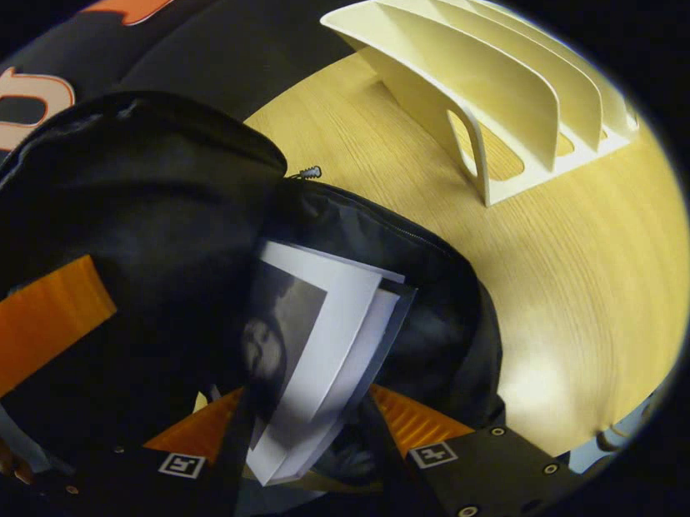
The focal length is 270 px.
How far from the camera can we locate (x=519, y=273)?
7.83 inches

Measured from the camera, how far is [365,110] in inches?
13.33

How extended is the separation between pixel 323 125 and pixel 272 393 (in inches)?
15.92

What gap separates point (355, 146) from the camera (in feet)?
1.08

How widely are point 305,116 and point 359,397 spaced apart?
18.26 inches

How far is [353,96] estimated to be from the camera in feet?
1.18

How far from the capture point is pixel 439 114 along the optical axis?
176 mm

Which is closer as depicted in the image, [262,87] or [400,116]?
[400,116]

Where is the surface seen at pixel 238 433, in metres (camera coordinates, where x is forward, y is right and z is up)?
(0.082, -0.040, -0.081)

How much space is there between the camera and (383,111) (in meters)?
0.32

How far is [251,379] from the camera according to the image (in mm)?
137

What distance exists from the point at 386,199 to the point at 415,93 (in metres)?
0.14

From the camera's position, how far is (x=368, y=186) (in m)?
0.30

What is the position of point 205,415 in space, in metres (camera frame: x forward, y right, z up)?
(0.089, -0.059, -0.080)

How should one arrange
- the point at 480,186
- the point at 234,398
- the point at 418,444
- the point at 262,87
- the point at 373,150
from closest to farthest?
the point at 418,444 → the point at 234,398 → the point at 480,186 → the point at 373,150 → the point at 262,87

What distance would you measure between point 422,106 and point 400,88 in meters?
0.05

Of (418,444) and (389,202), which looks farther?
(389,202)
